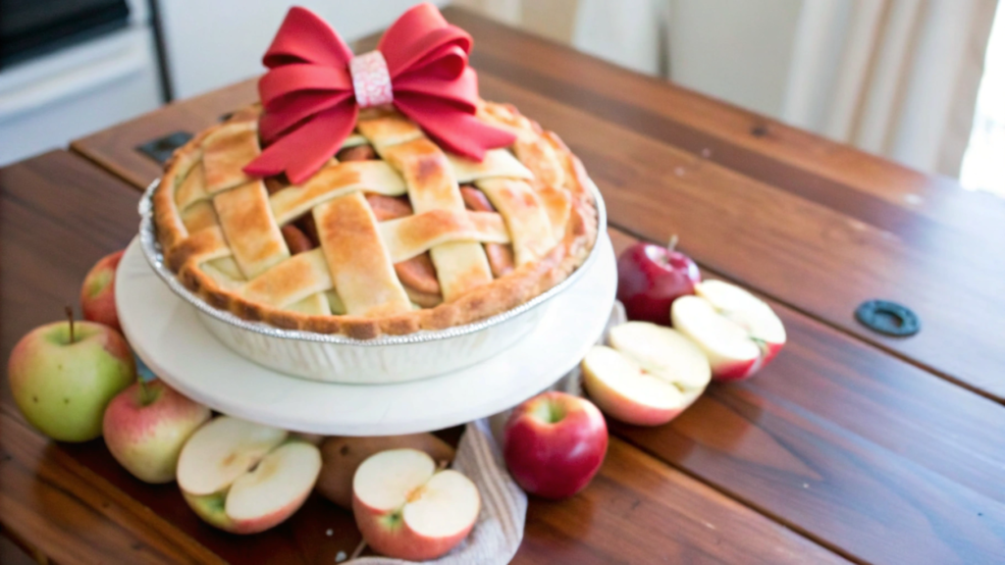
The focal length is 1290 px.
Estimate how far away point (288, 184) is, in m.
0.72
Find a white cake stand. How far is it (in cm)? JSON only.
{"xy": [348, 402], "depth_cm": 67.4}
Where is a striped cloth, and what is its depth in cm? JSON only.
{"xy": [495, 485], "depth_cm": 67.3}
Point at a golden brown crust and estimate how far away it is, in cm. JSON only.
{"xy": [415, 320], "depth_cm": 66.6}
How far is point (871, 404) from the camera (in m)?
0.75
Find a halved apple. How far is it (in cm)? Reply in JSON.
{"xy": [245, 475], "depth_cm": 66.2}
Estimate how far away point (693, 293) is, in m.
0.79
